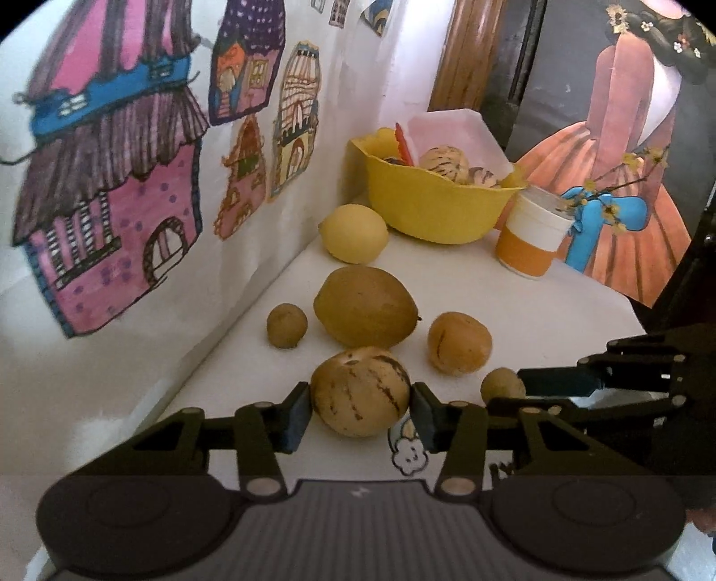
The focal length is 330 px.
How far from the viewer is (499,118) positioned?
0.566 metres

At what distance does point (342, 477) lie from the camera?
0.496 ft

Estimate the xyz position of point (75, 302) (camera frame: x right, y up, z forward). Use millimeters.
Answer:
(-89, 3, 76)

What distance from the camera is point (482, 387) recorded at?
0.615ft

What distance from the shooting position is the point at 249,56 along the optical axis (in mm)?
100

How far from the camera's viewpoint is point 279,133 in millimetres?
167

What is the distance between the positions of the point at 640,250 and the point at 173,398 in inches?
37.52

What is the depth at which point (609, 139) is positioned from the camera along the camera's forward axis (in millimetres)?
502

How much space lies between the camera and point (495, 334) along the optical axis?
27.3 centimetres

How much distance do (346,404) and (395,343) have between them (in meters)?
0.081

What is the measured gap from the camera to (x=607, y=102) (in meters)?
0.456

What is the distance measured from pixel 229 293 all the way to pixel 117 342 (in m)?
0.077

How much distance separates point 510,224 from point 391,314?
260 millimetres

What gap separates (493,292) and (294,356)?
0.748ft

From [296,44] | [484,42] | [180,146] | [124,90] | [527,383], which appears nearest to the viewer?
[124,90]

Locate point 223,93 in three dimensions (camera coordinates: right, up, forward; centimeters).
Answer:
(-5.3, 8.4, 10.0)

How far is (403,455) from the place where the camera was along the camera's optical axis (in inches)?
6.62

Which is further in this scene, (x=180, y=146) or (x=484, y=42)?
(x=484, y=42)

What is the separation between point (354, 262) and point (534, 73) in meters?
0.602

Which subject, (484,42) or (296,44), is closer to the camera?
(296,44)

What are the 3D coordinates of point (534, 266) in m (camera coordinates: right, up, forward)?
(0.215, 0.055, 0.368)

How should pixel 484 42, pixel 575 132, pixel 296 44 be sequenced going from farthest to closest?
pixel 575 132, pixel 484 42, pixel 296 44

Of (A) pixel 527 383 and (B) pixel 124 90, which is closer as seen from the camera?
(B) pixel 124 90
